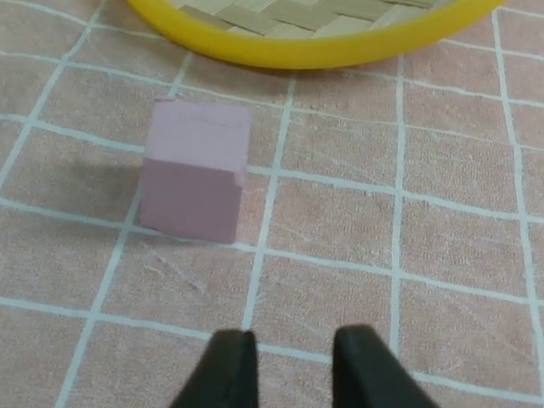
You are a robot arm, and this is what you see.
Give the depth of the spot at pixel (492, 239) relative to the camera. 0.303 m
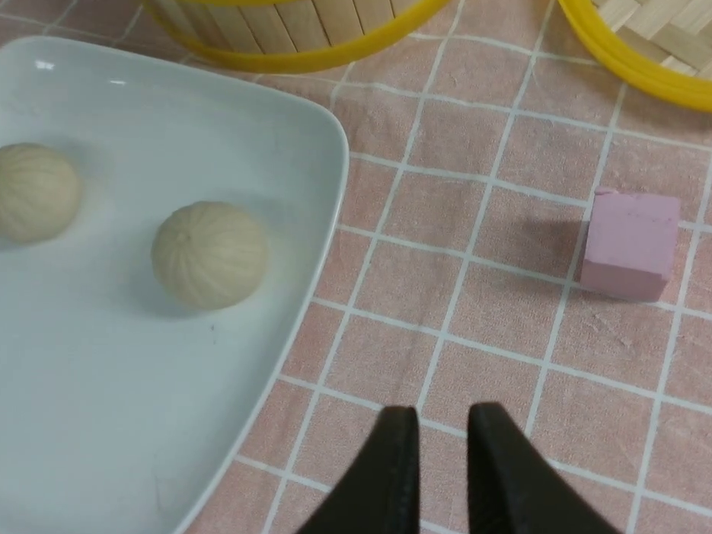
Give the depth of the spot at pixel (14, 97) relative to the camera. 0.411 m
